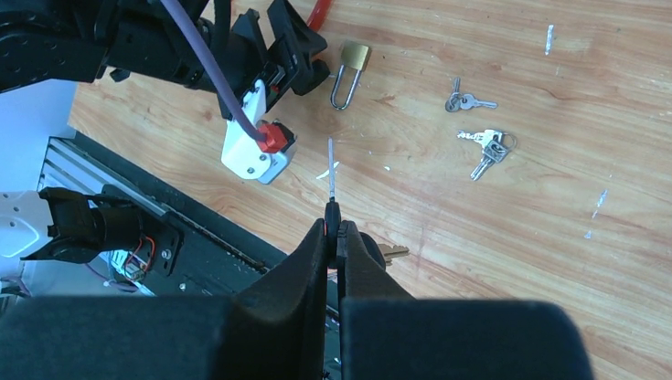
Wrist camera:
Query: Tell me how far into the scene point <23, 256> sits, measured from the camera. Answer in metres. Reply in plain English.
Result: Close to 0.458 m.
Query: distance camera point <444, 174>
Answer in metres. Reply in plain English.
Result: 0.375 m, roughly.
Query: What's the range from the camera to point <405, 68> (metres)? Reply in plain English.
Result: Around 0.397 m.
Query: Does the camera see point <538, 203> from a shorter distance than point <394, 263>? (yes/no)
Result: yes
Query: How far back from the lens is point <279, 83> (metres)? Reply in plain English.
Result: About 0.343 m.
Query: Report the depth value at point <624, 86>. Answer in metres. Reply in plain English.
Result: It's 0.301 m away.
